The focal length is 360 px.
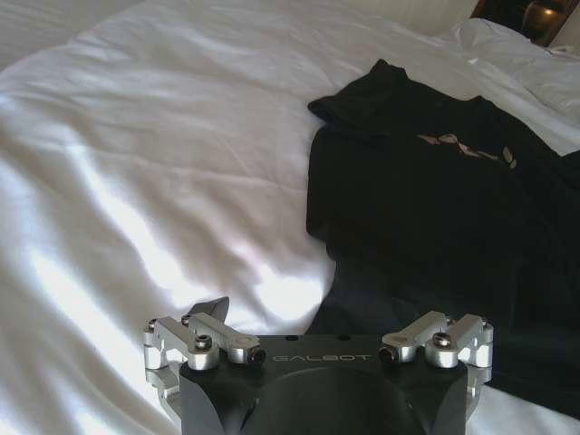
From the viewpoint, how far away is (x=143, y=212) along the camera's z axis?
0.259m

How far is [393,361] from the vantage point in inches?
4.85

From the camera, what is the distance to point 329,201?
1.027 feet

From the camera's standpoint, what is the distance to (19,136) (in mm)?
280

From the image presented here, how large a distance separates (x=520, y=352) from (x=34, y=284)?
31.2 centimetres

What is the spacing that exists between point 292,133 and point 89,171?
0.663 ft

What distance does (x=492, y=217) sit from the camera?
15.35 inches

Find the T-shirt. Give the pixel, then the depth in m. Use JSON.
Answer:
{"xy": [426, 208], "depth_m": 0.364}

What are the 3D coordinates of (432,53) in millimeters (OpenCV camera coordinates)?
(415, -500, 1042)

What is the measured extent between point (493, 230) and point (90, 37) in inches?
20.80

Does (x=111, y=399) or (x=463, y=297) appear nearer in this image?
(x=111, y=399)

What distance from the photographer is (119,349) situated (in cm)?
18.8

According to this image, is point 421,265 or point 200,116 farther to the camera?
point 200,116

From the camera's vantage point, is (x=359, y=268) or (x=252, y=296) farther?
(x=359, y=268)

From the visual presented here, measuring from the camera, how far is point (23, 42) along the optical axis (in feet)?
2.540

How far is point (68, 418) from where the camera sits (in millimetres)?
160

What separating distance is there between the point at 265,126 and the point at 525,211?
0.313 meters

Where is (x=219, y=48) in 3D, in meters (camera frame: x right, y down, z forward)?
(-0.111, -0.270, 0.547)
